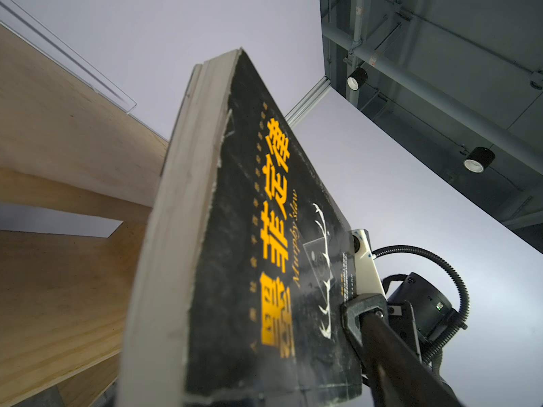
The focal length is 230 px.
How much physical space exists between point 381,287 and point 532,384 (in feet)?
2.399

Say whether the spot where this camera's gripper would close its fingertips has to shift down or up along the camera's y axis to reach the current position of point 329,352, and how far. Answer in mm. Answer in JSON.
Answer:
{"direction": "down", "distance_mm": 33}

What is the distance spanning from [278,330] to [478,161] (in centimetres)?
250.4

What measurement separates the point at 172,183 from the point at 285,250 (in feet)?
0.199

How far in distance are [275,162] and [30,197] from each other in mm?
112

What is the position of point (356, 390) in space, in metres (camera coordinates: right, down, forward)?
(0.024, 0.050, 0.065)

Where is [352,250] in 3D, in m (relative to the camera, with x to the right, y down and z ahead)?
(0.091, 0.049, 0.254)

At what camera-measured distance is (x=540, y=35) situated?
1.723 meters

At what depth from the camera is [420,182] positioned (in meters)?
0.731

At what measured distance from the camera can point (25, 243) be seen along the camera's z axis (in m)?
0.321

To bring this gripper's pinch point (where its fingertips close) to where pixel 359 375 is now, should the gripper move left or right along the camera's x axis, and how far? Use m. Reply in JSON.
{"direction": "right", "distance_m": 0.022}

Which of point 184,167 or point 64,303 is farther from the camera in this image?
point 64,303

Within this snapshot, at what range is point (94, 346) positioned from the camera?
296 millimetres

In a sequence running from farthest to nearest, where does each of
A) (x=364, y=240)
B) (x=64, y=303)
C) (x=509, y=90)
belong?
1. (x=509, y=90)
2. (x=64, y=303)
3. (x=364, y=240)

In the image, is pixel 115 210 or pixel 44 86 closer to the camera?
pixel 115 210

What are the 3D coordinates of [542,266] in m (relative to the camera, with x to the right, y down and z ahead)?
(0.764, 0.165, 0.619)

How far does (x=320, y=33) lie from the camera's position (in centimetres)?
68.4

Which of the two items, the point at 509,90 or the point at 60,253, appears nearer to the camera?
the point at 60,253

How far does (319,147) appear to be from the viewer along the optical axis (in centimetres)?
82.5

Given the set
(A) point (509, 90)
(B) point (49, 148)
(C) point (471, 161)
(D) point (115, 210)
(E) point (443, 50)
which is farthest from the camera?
(E) point (443, 50)

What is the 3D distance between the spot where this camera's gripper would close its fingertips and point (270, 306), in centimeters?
1.4

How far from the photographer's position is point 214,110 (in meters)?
0.092

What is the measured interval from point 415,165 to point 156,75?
30.37 inches

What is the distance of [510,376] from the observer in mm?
593

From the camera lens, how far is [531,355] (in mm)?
590

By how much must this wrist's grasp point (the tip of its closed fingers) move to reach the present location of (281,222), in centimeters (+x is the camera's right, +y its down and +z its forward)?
(0.3, -4.1, 2.1)

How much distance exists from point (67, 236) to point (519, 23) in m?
3.082
